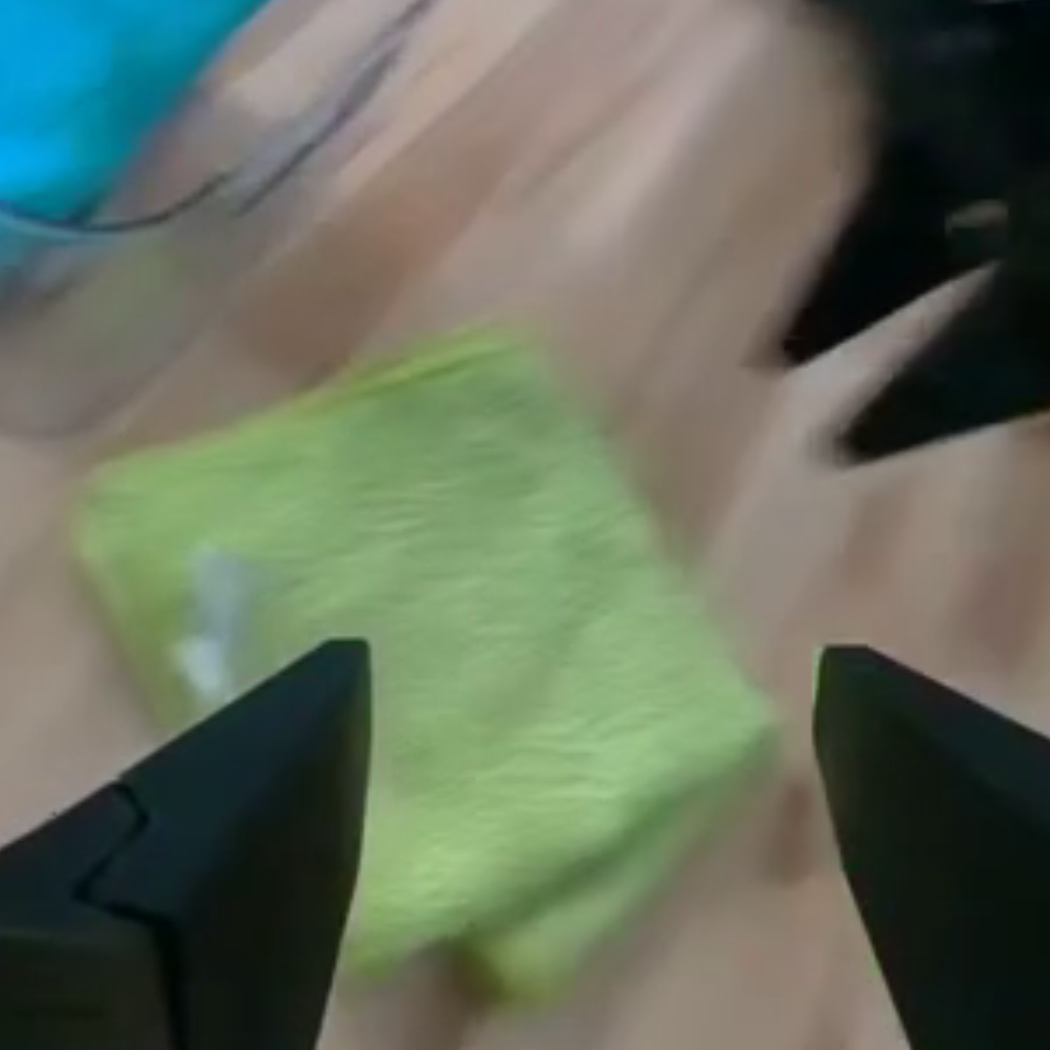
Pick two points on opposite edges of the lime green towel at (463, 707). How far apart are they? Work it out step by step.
Physical span ≈ 18.0 cm
Endpoints: (281, 409), (604, 937)
Apparent span = √((604 - 281)² + (937 - 409)²) = 619 px
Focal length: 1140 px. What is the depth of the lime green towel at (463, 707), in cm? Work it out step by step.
Distance from the camera = focal length · physical span / apparent span = 1140 · 18.0 / 619 = 33.2 cm
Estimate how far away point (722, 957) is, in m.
0.325
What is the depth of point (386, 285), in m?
0.383
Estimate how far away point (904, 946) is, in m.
0.088
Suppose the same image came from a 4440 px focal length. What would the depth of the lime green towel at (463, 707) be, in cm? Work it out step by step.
Distance from the camera = focal length · physical span / apparent span = 4440 · 18.0 / 619 = 129.1 cm
